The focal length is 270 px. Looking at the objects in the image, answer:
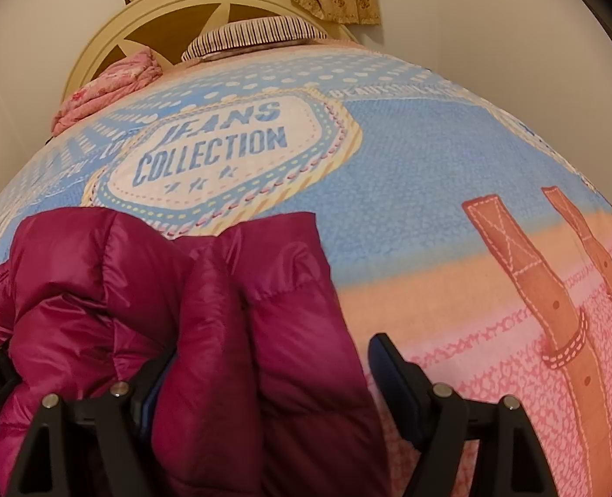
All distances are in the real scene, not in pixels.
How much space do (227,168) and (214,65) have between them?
0.892 metres

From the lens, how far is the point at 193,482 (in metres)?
0.045

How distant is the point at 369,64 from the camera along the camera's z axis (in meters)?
0.540

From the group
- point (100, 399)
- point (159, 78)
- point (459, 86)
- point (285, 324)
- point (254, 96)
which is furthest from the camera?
point (159, 78)

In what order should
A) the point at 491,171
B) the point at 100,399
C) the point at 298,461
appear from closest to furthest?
the point at 100,399, the point at 298,461, the point at 491,171

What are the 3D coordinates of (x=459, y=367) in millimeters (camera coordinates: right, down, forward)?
(76, 55, 104)

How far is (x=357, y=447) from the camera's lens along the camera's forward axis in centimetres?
8.4

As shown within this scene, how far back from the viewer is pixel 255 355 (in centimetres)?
10.7

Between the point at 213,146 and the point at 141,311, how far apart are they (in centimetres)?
22.2

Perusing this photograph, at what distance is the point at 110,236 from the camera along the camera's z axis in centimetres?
9.4

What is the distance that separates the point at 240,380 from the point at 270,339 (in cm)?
3.2

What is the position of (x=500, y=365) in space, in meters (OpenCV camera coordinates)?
(0.101, 0.057, 0.099)

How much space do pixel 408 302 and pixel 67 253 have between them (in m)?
0.167

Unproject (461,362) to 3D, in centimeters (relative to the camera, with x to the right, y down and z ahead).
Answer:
(7.7, 5.3, 10.5)

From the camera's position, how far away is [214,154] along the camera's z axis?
9.92 inches

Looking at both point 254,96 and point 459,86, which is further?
point 459,86

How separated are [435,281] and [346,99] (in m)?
0.303

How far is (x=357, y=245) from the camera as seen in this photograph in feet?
0.522

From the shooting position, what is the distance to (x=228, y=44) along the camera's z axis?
35.16 inches

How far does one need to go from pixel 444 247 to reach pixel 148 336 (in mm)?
170

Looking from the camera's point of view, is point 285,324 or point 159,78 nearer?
point 285,324

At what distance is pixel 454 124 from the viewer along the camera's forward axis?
27.9 cm

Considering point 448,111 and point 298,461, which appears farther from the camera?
point 448,111
